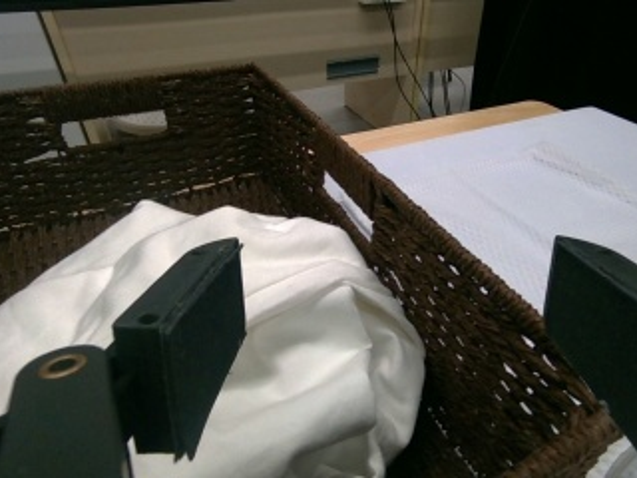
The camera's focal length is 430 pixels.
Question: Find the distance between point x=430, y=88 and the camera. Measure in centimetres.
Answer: 175

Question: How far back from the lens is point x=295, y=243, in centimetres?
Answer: 22

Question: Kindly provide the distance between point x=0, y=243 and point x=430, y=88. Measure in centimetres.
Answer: 167

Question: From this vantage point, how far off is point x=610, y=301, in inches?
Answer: 3

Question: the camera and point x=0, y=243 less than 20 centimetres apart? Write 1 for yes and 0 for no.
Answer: 0

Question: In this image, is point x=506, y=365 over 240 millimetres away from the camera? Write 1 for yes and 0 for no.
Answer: 0

